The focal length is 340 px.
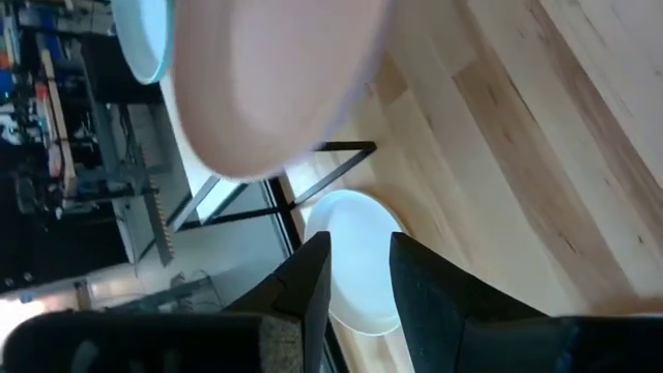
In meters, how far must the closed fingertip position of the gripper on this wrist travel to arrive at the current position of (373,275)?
0.337

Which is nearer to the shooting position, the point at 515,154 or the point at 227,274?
the point at 515,154

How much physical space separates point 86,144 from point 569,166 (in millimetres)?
4264

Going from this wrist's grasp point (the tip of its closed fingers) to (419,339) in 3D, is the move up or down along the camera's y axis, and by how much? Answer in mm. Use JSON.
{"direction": "down", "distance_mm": 17}

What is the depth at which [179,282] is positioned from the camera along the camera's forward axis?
3.586m

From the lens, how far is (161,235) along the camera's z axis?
3.786 metres

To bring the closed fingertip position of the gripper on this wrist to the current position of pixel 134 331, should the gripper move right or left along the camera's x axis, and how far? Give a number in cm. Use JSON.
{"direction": "left", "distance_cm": 3.1}

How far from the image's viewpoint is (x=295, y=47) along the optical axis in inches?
7.55

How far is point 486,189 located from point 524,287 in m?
0.095

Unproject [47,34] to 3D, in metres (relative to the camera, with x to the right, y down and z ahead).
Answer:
(-2.869, -1.550, 3.326)

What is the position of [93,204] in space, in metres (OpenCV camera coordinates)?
(-2.810, 0.177, 3.890)

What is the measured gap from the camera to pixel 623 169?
0.242 m

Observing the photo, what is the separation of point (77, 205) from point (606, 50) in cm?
459.9

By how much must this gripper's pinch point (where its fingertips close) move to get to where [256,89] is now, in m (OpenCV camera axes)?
(-0.061, -0.085, 0.111)

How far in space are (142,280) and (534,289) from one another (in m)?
4.798

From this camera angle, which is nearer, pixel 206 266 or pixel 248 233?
pixel 248 233

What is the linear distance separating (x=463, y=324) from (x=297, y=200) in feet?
1.555

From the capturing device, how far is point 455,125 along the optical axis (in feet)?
1.081

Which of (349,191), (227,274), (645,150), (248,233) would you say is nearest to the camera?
(645,150)

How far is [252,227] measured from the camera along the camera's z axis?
2.375 m

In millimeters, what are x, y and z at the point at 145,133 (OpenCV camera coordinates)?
(-2128, -638, 3769)

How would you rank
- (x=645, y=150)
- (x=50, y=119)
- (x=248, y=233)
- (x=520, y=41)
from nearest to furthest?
1. (x=645, y=150)
2. (x=520, y=41)
3. (x=248, y=233)
4. (x=50, y=119)

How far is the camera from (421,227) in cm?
37.2

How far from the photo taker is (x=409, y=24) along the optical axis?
0.352 meters

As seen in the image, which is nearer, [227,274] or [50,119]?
[227,274]

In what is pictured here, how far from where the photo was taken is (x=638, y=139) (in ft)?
0.767

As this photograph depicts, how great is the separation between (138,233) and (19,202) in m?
1.162
